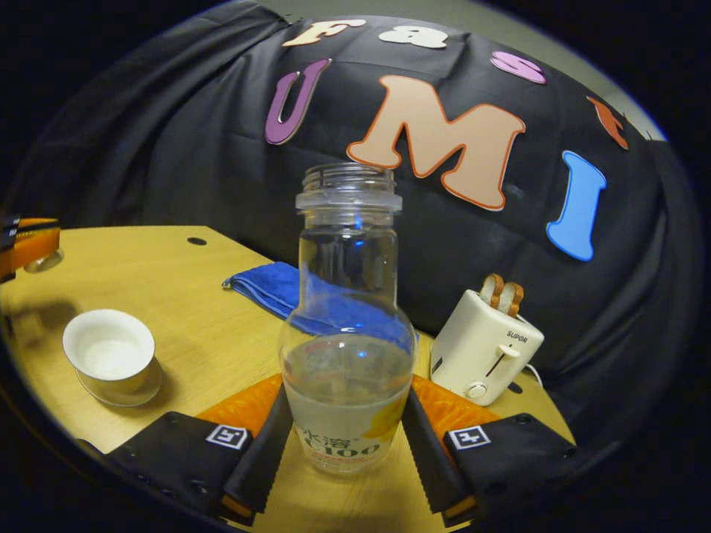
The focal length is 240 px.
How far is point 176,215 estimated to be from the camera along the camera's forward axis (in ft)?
1.983

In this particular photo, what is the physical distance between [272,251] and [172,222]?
0.416m

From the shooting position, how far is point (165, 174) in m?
0.508

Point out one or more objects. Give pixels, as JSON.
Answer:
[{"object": "uncapped clear water bottle", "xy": [349, 348]}]

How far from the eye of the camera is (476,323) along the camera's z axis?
0.928ft

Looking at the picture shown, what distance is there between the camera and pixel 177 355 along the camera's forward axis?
192mm

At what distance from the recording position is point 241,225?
2.065ft

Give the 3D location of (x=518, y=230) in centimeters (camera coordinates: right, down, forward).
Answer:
(35.2, -9.1, 41.4)

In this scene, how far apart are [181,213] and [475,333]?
0.874 meters

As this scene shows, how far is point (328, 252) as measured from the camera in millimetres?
79

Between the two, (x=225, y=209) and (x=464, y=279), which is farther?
(x=225, y=209)

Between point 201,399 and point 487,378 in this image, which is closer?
point 201,399

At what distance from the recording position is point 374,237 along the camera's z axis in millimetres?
79

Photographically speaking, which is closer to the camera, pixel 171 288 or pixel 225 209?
pixel 171 288

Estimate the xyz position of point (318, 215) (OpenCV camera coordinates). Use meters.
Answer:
(-0.013, -0.020, 0.079)

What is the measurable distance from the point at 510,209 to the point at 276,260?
603mm

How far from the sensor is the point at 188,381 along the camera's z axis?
168mm

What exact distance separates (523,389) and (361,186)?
1.897 ft
